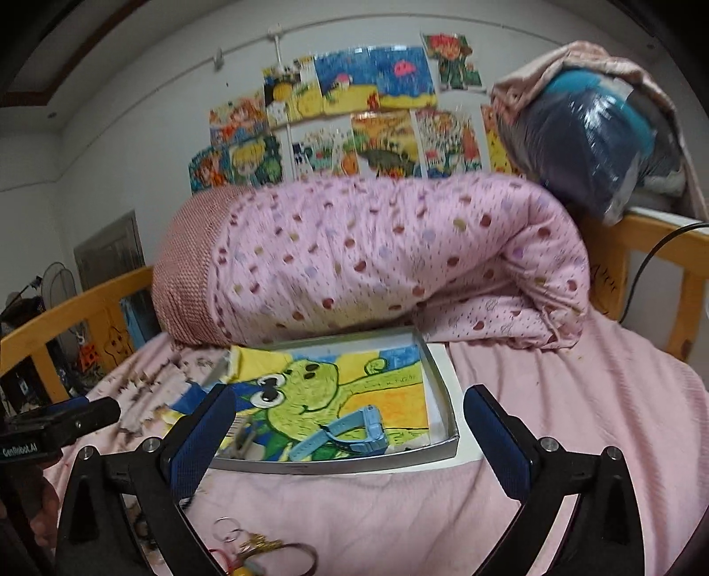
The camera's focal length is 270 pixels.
Question: Say the depth of the surface at 155,431. Measure in millimeters. No need to be exact.
Answer: 312 millimetres

Question: 800 millimetres — is the surface at 563,178 closer than that to the camera?
Answer: Yes

Question: Which is closer to where the photo was taken from, the surface at 328,216 or the surface at 153,184?
Answer: The surface at 328,216

Question: I'm wondering how far the surface at 172,322 is from the surface at 507,103. Measure in millimeters. No need to be exact.
Answer: 905 millimetres

Question: From this vantage point, how far off is the surface at 247,280 (millimeters)? No need to be exact.
Answer: 464 millimetres

Question: Tell me the distance from the viewpoint to the surface at 172,322. Measure in millimeters. No need to be exact.
Answer: 529 millimetres

